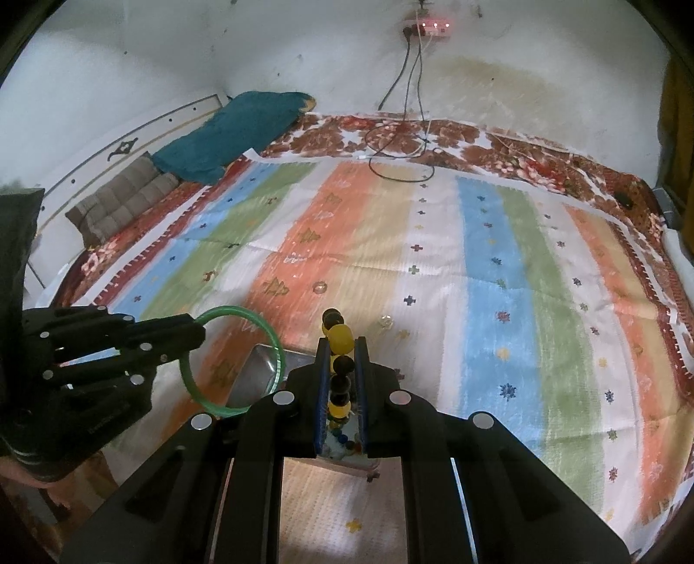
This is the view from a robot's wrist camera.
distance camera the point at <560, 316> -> 12.2 inches
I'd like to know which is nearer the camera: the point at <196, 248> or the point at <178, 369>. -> The point at <178, 369>
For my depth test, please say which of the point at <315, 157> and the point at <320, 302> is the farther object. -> The point at <315, 157>
